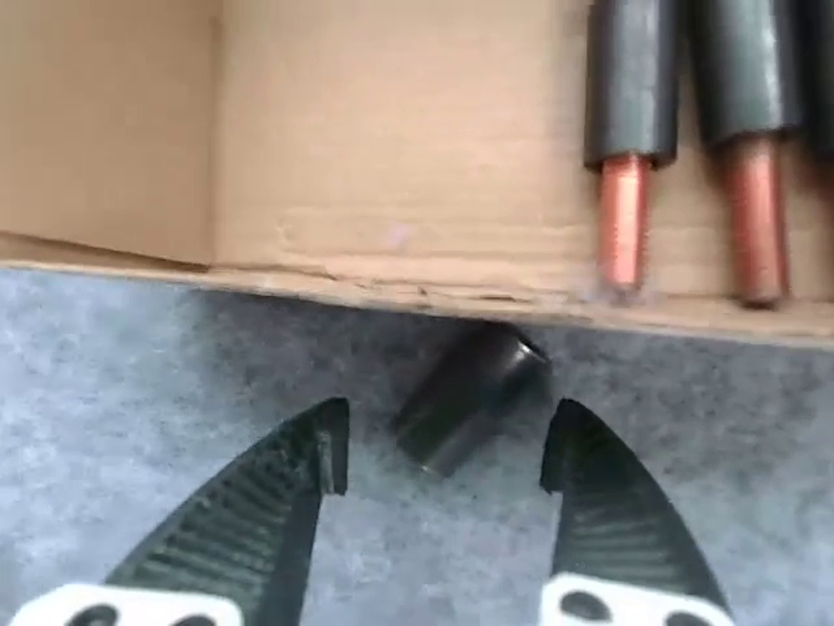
### Please estimate the real-world length of the copper-coloured bolt seen at column 624, row 209, taking its longest visible dimension. Report lengths in cm.
Best guess, 2.9 centimetres.

### Give an estimate of the overall length of the black sleeve seen at column 473, row 389. Report lengths in cm.
About 4.0 centimetres.

### How wide does the hand have to open to take the black sleeve seen at column 473, row 389? Report lengths in cm.
Looks like 2.1 centimetres.

### Using depth, how far is the black sleeve seen at column 473, row 389 from the cardboard box seen at column 392, row 249? Report lengths in cm.
Close to 4.1 centimetres.

### Depth to the copper-coloured bolt seen at column 624, row 209, please. Report lengths in cm.
Around 12.5 centimetres.

